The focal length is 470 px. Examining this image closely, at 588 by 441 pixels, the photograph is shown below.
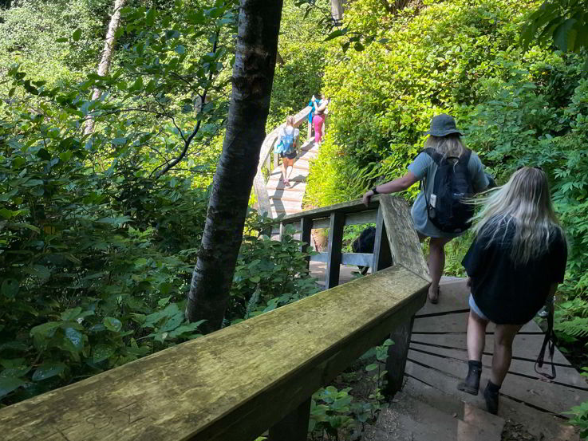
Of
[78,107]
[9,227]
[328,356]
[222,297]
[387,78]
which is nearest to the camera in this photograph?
[328,356]

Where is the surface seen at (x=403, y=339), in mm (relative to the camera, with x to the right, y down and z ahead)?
(646, 703, 2774)

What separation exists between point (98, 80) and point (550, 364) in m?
3.95

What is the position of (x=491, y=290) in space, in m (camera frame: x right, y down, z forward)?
(1.26, 0.45, 2.99)

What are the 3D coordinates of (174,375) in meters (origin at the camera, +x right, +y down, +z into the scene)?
(-0.23, 0.30, 0.91)

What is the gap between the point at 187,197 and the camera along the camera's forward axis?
13.5 ft

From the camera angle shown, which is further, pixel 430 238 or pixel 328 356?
pixel 430 238

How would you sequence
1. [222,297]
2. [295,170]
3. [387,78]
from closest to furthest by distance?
[222,297], [387,78], [295,170]

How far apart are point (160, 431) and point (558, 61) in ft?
21.8

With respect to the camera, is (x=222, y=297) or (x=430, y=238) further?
(x=430, y=238)

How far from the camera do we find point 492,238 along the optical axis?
293cm

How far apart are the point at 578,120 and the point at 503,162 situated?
149cm

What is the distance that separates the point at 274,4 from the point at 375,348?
1.98 metres

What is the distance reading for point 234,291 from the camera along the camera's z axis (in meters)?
3.14

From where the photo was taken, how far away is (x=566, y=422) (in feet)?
9.22

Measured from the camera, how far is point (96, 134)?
132 inches

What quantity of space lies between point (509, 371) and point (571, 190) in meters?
2.31

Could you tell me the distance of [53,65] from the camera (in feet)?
65.5

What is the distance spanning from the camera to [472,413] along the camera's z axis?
9.25ft

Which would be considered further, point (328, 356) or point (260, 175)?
point (260, 175)

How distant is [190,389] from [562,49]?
2233 millimetres

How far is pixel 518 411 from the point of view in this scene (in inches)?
119

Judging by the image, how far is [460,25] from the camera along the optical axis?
771 cm
